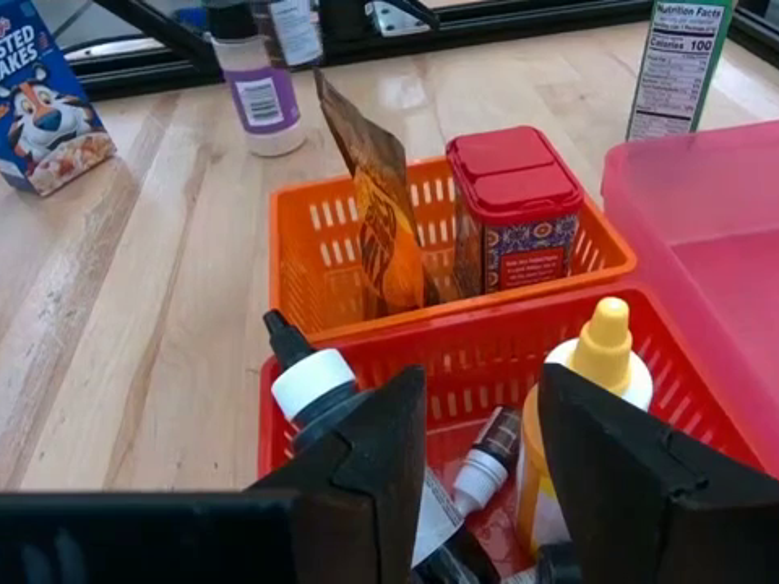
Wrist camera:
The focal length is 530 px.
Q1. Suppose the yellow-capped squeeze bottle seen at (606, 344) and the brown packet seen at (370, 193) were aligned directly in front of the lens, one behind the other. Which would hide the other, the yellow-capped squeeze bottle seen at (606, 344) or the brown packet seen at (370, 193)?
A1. The yellow-capped squeeze bottle

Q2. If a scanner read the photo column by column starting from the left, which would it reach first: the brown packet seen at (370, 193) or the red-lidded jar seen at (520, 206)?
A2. The brown packet

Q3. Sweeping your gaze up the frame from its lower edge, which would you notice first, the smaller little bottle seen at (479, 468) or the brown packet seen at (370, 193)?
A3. The smaller little bottle

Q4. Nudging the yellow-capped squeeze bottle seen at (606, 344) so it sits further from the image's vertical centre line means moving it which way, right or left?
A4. Right

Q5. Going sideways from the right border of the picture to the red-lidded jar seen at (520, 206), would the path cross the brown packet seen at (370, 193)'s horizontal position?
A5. No

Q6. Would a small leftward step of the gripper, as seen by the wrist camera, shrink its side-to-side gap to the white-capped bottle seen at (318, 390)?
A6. Yes

